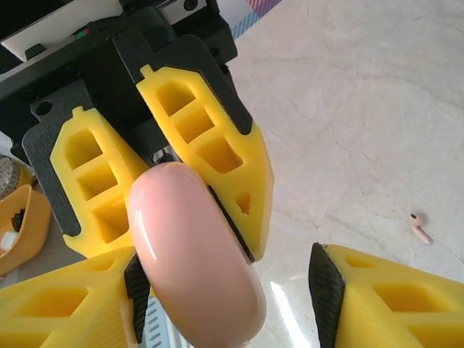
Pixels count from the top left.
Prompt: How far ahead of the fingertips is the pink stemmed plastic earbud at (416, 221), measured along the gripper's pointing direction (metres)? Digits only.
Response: 0.212

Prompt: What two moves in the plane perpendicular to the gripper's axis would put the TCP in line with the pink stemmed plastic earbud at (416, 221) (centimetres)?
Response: right: 18.9 and down: 16.7

